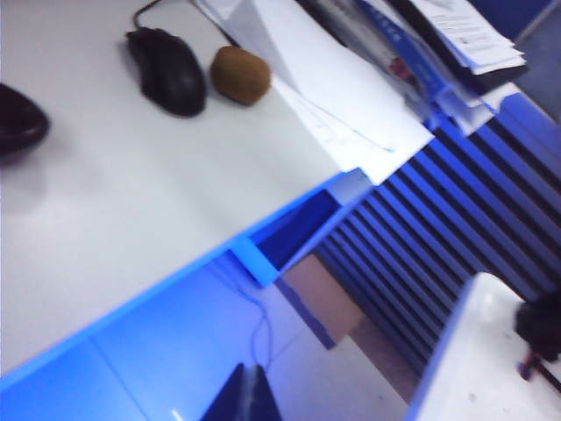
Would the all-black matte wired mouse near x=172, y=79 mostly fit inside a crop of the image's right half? no
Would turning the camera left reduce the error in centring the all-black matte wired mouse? yes
